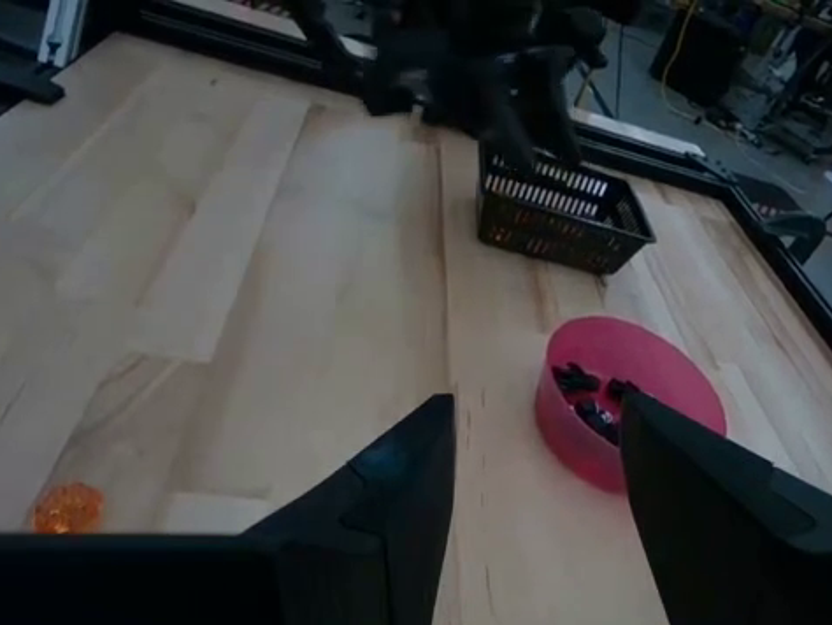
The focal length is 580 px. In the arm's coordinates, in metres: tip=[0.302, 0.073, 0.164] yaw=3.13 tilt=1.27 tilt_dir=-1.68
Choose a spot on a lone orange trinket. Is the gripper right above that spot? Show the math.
Lone orange trinket: at (65, 506)
Where the gripper would land: below the image
Error right in the image ≈ -0.138 m
Error up in the image ≈ 0.061 m
Image right, in the arm's axes = (cos(yaw), sin(yaw)) = (cos(3.13), sin(3.13)) = (-1.000, 0.012)
Image up, in the arm's axes = (-sin(yaw), cos(yaw)) = (-0.012, -1.000)
Move = error right · image right + error up · image up = -0.138 · (-1.000, 0.012) + 0.061 · (-0.012, -1.000) = (0.137, -0.063) m
Target = tip + move = (0.302, 0.073) + (0.137, -0.063) = (0.439, 0.010) m
Distance to move = √(0.137² + (-0.063)²) = 0.151 m
Lined up (within 0.02 m)? 0.151 ≥ 0.02, so no
